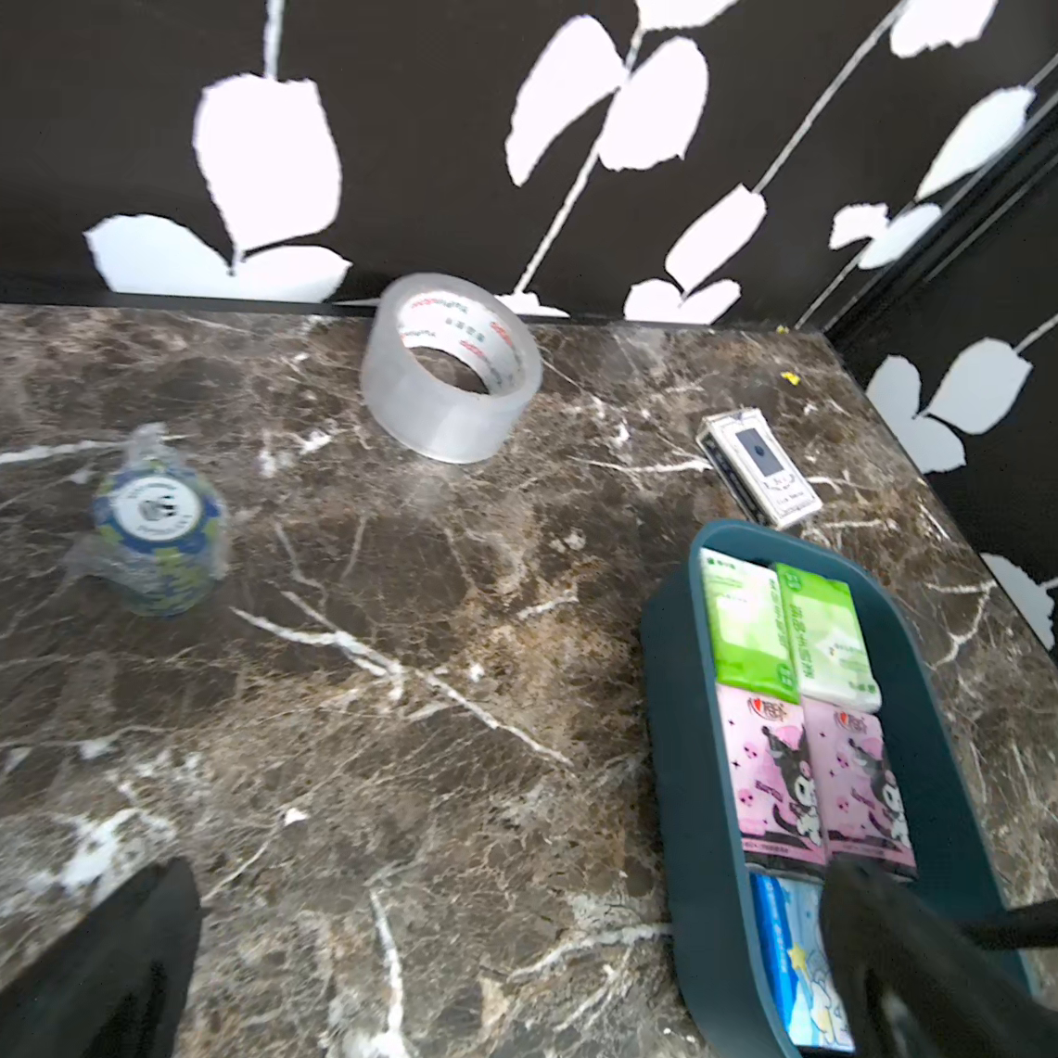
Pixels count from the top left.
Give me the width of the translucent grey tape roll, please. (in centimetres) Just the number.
9.1

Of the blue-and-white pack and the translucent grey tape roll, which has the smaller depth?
blue-and-white pack

